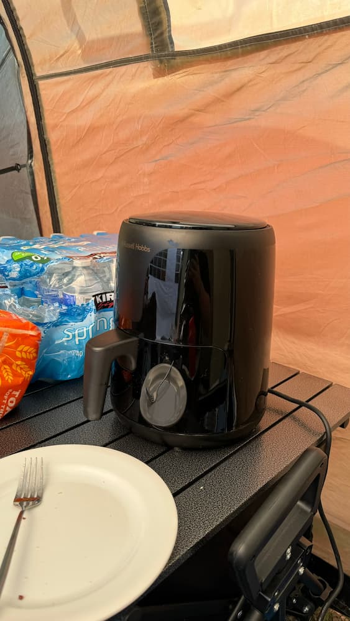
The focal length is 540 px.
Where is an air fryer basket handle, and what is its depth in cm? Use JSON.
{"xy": [102, 367], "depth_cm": 60.0}
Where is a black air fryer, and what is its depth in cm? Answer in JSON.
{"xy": [186, 330], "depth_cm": 60.3}
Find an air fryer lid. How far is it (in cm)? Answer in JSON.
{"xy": [198, 221], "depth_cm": 60.3}
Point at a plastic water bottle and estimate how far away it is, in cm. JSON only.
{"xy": [81, 283], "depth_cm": 84.8}
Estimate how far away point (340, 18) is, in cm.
79.4
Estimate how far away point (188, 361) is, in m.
0.61
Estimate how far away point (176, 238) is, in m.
0.59
